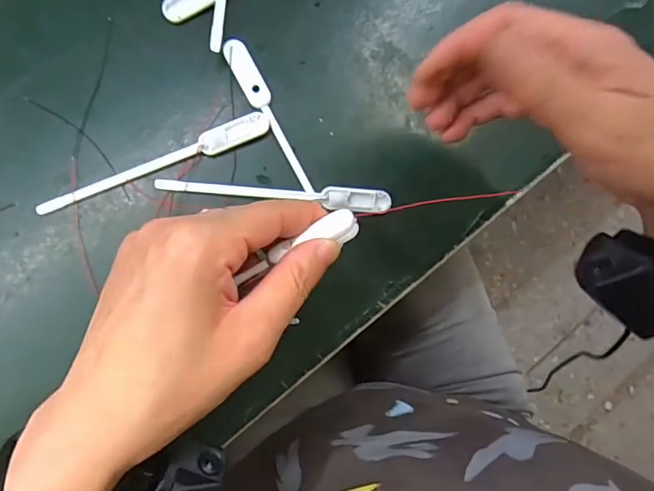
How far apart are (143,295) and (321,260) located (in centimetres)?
7.7

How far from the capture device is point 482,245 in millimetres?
1081

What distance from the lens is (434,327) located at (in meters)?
0.46

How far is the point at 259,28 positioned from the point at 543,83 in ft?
0.62

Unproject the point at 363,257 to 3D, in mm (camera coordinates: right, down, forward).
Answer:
(24, 8, 305)

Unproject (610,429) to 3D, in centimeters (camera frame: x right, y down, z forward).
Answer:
(70.0, 45.5, 116.4)

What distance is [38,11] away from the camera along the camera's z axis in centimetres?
28.5

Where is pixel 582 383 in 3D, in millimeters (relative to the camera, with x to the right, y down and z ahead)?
(588, 318, 1082)

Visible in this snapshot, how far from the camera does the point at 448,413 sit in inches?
13.76

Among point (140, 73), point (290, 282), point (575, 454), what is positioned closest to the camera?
point (290, 282)

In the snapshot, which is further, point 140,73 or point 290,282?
point 140,73

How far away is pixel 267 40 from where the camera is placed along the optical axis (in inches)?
11.92

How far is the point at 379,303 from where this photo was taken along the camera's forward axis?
30.8 centimetres

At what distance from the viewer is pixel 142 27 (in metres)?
0.29

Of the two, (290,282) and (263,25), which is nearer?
(290,282)

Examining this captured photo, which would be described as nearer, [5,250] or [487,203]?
[5,250]

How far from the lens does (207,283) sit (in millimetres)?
176

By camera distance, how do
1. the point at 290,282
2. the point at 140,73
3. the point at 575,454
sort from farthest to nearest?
the point at 140,73 > the point at 575,454 > the point at 290,282

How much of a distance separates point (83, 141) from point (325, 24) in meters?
0.17

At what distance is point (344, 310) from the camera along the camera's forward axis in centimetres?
30.5

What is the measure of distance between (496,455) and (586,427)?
3.312ft

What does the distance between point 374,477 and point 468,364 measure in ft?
0.72
